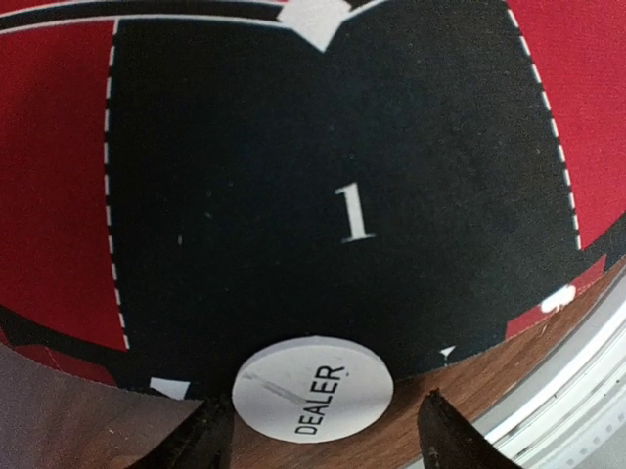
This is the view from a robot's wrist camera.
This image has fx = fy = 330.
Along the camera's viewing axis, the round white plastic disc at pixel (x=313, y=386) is 9 cm out.
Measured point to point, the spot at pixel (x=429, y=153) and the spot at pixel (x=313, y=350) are 6 cm apart.
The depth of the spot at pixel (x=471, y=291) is 8 cm.
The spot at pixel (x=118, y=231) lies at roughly 7 cm from the camera.
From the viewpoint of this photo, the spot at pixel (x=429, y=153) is 7 cm away.
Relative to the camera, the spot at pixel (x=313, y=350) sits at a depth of 8 cm.
